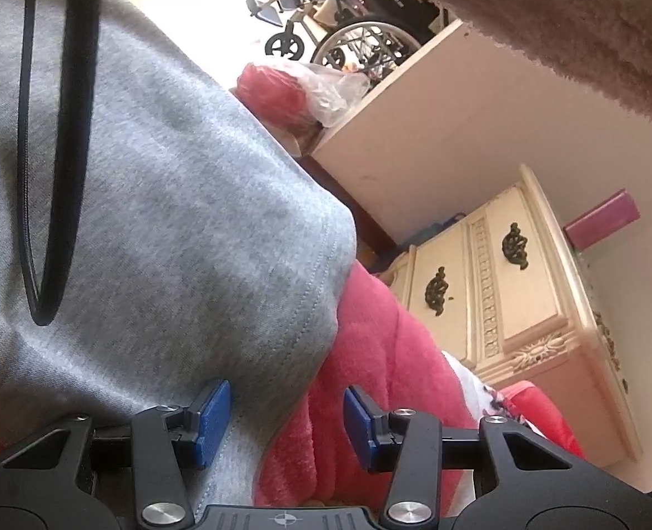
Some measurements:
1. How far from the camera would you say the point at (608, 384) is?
51.8 centimeters.
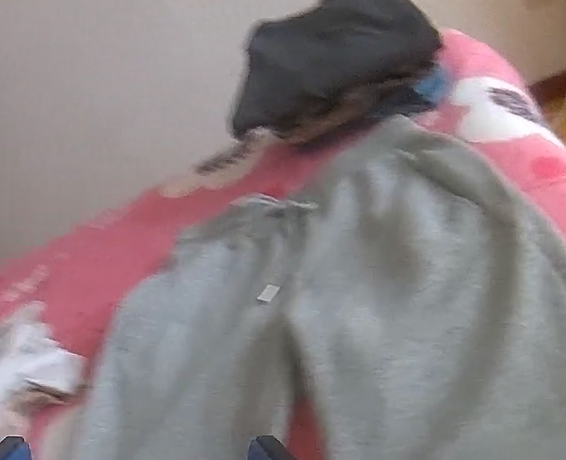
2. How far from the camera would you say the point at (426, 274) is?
46.2 centimeters.
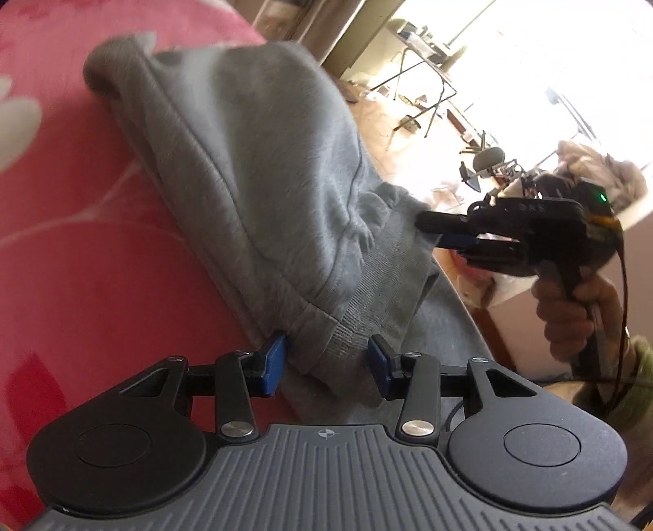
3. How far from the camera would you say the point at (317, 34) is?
120.7 centimeters.
